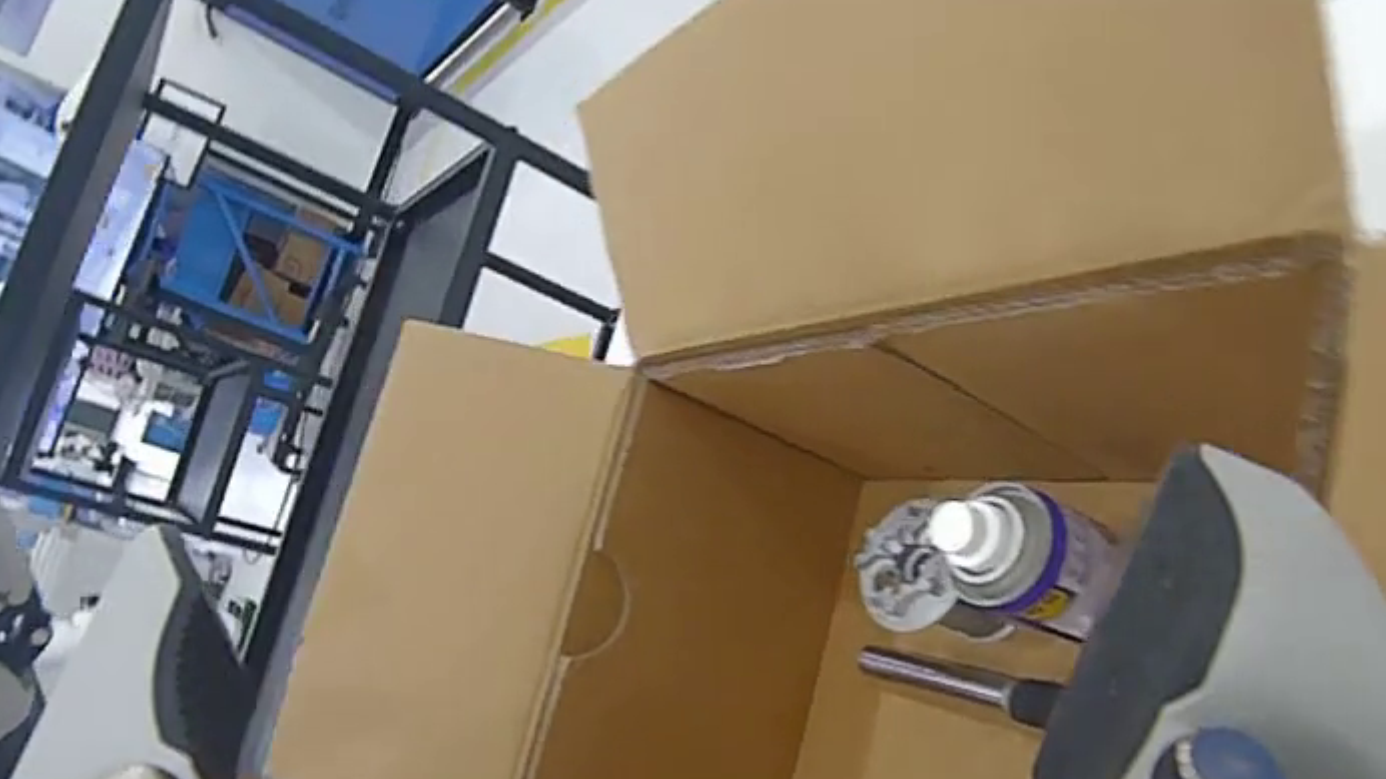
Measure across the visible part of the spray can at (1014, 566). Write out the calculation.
Physical size: about 4.5 cm
Edges: (999, 613), (1039, 492)
Size in pixels = sqrt((1039 - 999)^2 + (613 - 492)^2) = 127 px
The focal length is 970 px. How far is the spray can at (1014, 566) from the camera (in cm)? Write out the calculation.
Distance from the camera = focal length * physical size / size in pixels = 970 * 4.5 / 127 = 34.4 cm
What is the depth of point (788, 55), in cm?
31.7
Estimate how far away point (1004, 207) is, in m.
0.266
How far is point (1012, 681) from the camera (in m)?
0.400
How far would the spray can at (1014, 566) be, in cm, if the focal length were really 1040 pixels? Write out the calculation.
Distance from the camera = focal length * physical size / size in pixels = 1040 * 4.5 / 127 = 36.9 cm
